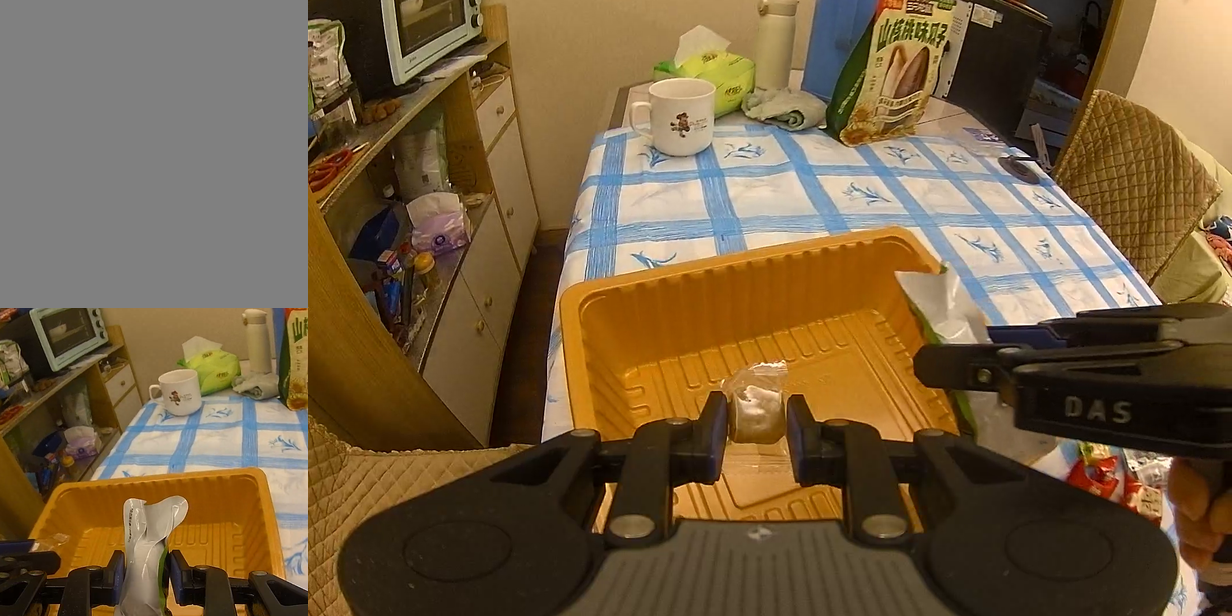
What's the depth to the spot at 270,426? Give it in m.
0.462

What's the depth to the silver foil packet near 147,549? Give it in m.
0.126

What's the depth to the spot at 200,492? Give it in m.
0.302

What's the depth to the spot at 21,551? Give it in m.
0.172

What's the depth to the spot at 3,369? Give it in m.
0.975

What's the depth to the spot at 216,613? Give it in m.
0.061

